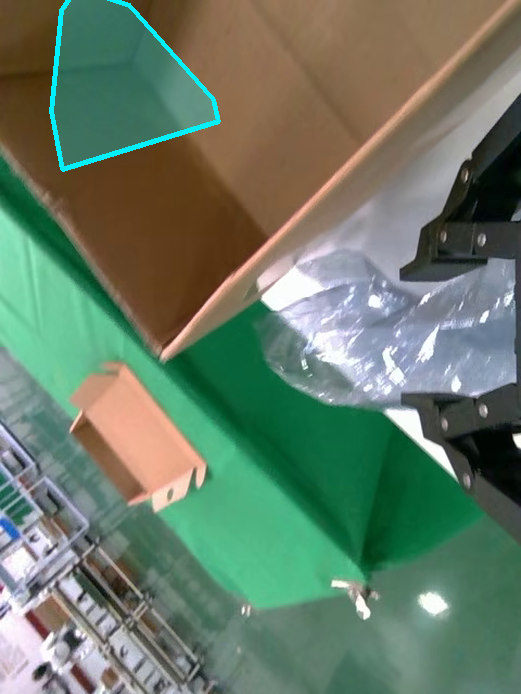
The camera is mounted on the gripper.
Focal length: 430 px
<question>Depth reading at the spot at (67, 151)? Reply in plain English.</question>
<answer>Roughly 31.4 cm.</answer>
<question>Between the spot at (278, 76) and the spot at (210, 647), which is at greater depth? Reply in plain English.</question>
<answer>I think the spot at (210, 647).</answer>
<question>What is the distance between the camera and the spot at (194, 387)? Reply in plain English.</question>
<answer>I'd say 69.8 cm.</answer>
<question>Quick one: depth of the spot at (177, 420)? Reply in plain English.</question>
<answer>It's roughly 76.1 cm from the lens.</answer>
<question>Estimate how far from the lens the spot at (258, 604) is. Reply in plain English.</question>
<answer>The camera is 99.5 cm from the spot at (258, 604).</answer>
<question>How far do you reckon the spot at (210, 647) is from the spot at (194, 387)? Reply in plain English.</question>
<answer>They're about 622.4 cm apart.</answer>
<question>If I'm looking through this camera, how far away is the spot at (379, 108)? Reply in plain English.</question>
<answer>The camera is 27.7 cm from the spot at (379, 108).</answer>
